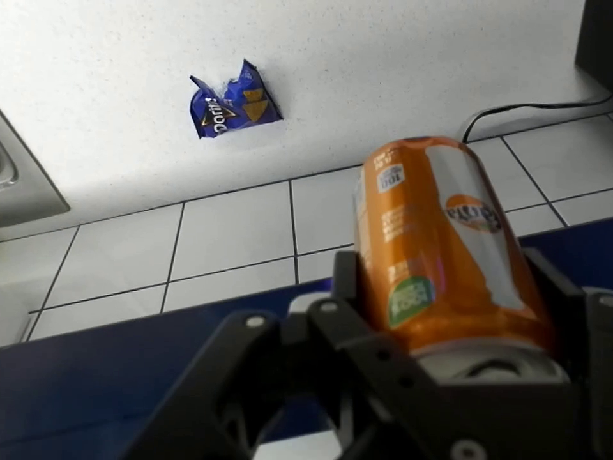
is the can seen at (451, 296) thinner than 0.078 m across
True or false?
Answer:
True
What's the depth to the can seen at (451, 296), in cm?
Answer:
12.3 cm
